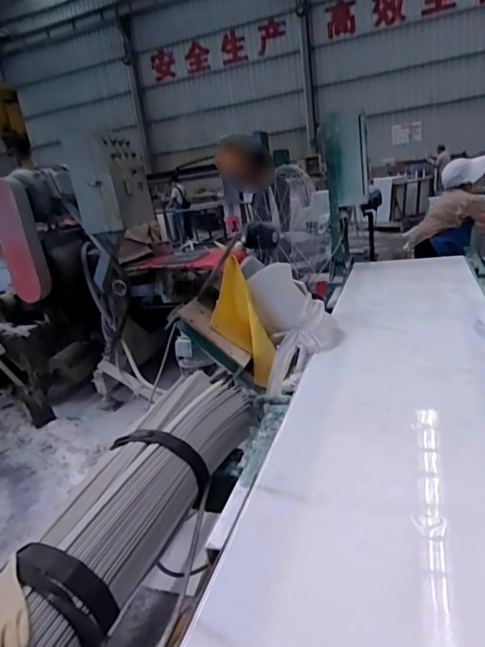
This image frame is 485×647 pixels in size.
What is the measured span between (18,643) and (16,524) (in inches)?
49.80

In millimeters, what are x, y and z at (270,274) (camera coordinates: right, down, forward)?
(99, -171, 1591)

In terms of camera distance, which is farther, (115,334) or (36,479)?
(115,334)

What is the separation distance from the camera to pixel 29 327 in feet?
8.387

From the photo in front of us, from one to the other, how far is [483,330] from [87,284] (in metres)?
1.997

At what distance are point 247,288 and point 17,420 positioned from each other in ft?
5.071

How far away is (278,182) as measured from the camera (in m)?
2.305

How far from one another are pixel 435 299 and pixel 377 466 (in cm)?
110.6

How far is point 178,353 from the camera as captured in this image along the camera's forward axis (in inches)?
88.51

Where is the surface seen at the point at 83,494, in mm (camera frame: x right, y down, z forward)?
(-363, 390, 1040)

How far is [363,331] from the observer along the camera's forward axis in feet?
5.388

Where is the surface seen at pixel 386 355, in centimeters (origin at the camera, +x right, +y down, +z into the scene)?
(45.6, 10.1, 144.3)

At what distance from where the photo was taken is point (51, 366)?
102.13 inches

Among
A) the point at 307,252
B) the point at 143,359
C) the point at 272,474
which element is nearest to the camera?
the point at 272,474

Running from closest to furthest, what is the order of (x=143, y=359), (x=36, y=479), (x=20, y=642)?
(x=20, y=642) < (x=36, y=479) < (x=143, y=359)

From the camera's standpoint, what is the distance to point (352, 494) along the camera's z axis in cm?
90.9

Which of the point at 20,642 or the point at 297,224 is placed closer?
the point at 20,642

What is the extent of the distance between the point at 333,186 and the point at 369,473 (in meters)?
1.683

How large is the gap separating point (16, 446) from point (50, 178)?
4.402 ft

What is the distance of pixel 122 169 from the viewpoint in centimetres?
231.5

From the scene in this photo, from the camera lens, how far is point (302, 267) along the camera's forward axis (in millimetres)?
2340

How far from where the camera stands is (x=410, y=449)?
101.2 cm
